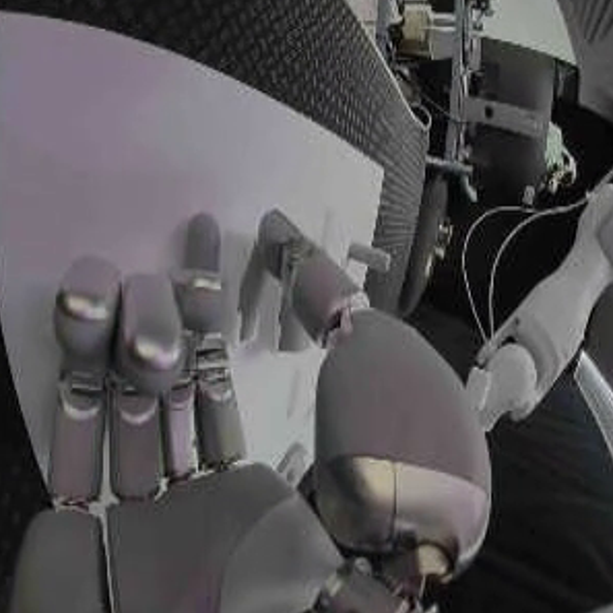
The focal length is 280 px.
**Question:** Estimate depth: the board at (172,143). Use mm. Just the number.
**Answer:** 101

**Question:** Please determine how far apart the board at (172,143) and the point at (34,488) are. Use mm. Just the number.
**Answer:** 148

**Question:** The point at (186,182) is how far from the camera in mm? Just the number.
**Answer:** 113

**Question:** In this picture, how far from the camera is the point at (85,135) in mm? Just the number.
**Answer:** 69

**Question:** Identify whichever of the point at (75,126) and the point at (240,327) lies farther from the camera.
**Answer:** point at (240,327)

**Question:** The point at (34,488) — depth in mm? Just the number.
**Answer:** 75

